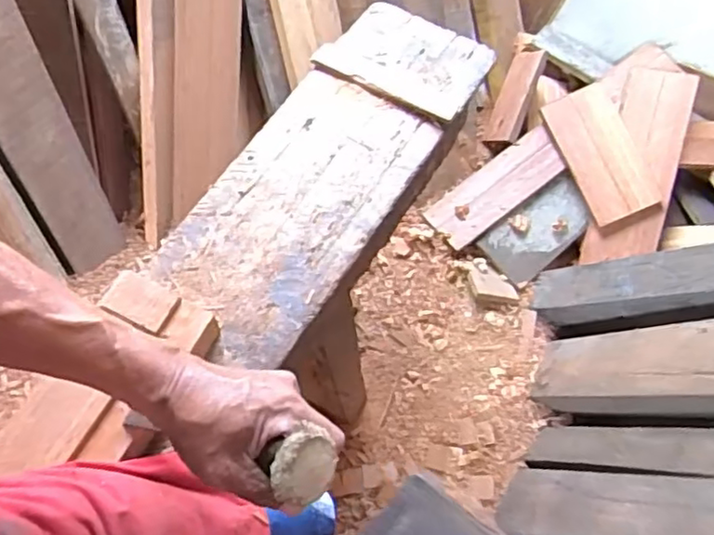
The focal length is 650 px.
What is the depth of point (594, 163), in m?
1.280
